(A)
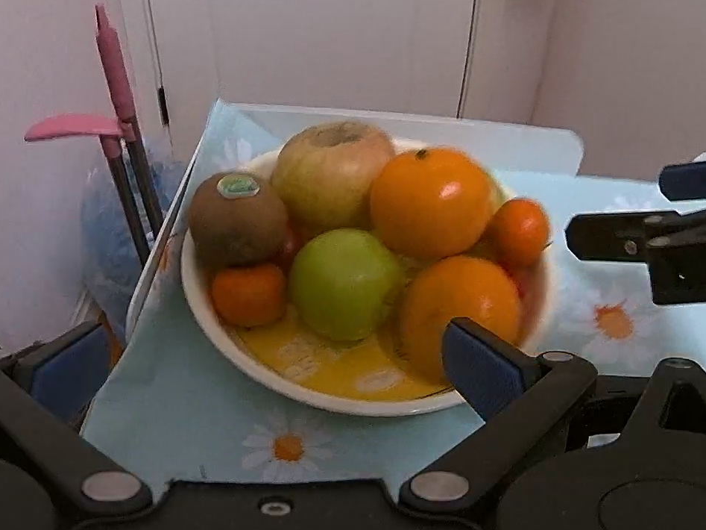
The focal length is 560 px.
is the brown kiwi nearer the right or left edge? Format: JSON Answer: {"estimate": "left"}
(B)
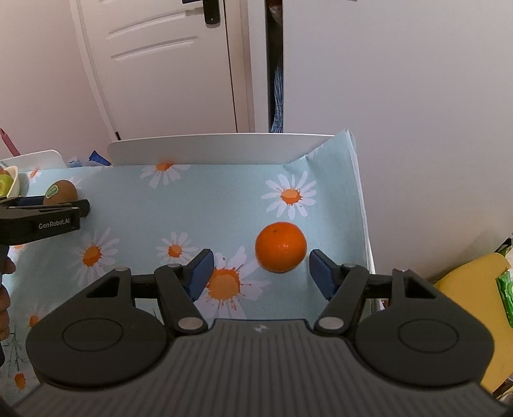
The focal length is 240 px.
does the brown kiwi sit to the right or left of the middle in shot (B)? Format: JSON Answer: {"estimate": "left"}
